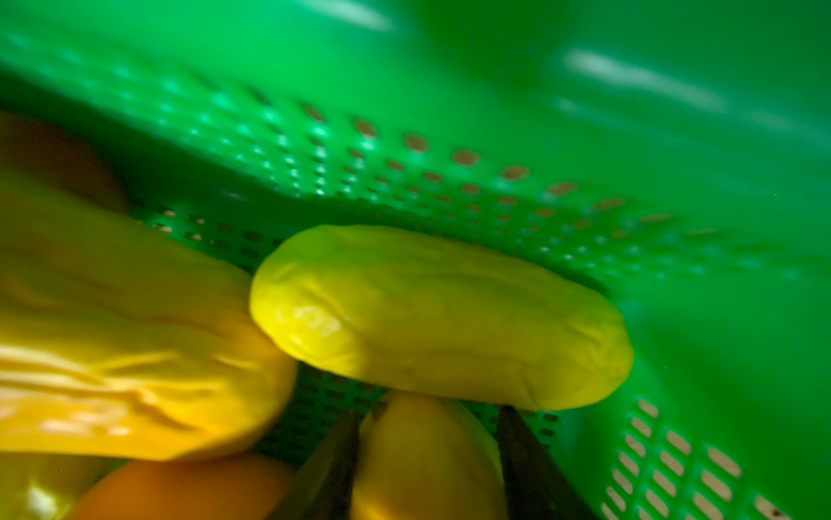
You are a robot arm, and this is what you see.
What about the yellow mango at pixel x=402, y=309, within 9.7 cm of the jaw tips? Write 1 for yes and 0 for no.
1

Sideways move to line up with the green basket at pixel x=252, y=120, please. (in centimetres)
Looks like 3.7 cm left.

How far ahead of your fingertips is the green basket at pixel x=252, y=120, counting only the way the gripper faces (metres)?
0.006 m from the fingertips.

